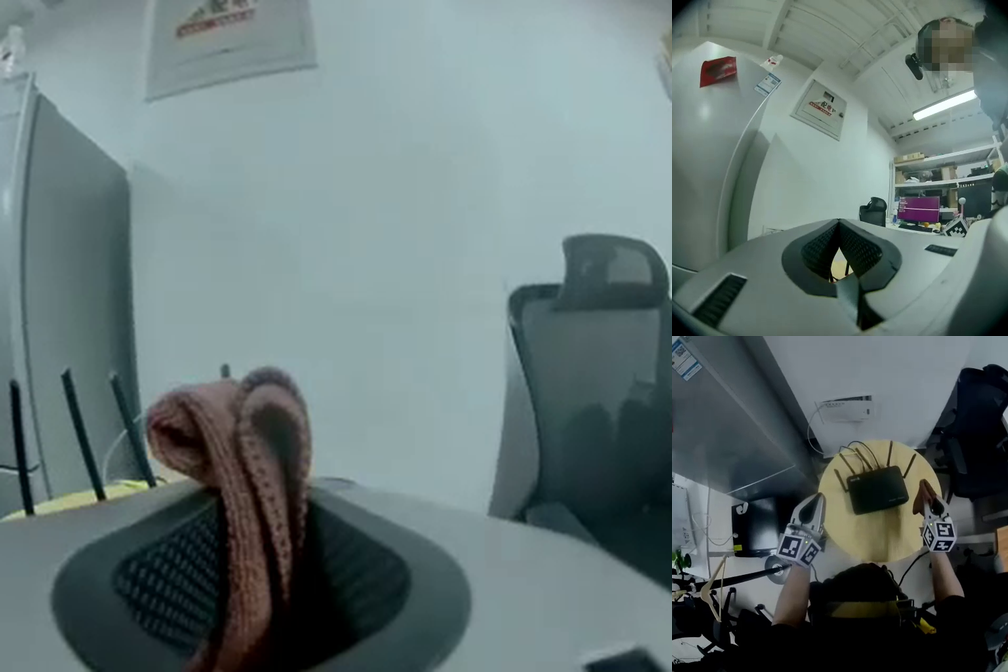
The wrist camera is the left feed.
I want to know how far the antennas located at <87, 453> is from the camera.
Options: 39.5 inches | 10.9 inches | 25.7 inches | 16.8 inches
10.9 inches

Under 1 inch from the camera, the cloth located at <247, 504>?
Options: No | Yes
No

Which sits closer to the camera, the spot at pixel <51, 62> or the spot at pixel <213, 405>, in this frame?
Options: the spot at pixel <51, 62> | the spot at pixel <213, 405>
the spot at pixel <213, 405>

Is it more than 20 inches from the camera to the spot at pixel <517, 460>?
Options: Yes | No
Yes

How far apart are the cloth located at <247, 504> and the antennas located at <87, 453> in real space, point to point?
Options: 1.6 inches | 6.4 inches | 12.9 inches | 3.2 inches
12.9 inches

Tell me the distance between the camera and the spot at pixel <139, 316>.
Options: 27.3 inches | 58.2 inches | 263.9 inches | 123.9 inches
27.3 inches

